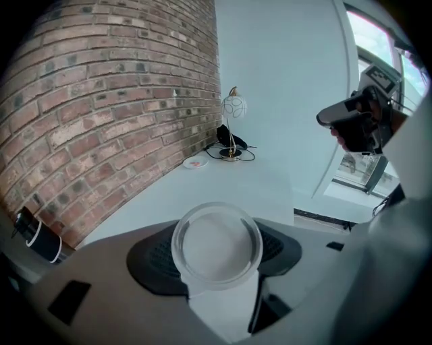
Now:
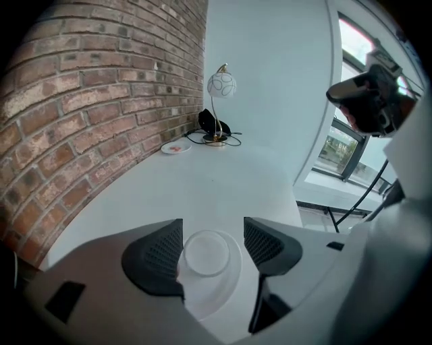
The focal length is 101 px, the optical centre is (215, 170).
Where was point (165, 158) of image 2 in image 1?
[186, 171]
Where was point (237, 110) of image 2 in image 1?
[254, 123]
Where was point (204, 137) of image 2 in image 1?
[221, 152]
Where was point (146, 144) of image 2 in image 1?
[170, 160]
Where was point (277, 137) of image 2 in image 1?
[294, 149]
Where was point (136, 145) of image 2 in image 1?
[163, 161]
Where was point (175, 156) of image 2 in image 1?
[194, 170]
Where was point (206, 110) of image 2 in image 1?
[223, 125]
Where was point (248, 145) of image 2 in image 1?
[261, 160]
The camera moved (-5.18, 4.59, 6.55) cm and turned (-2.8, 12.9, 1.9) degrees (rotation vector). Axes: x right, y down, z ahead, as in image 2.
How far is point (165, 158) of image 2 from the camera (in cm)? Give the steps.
Match in image 1: (186, 171)
Lens distortion: small
With the camera's turn undone = (186, 171) rotated by (2.8, -12.9, -1.9) degrees = (159, 167)
Disparity in y = 167 - 158 = 9 px, too small to triangulate
Estimated depth ≈ 41.9 cm
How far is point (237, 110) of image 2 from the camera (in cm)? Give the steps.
Match in image 1: (254, 123)
Lens distortion: too large to triangulate
Estimated depth ≈ 75.8 cm
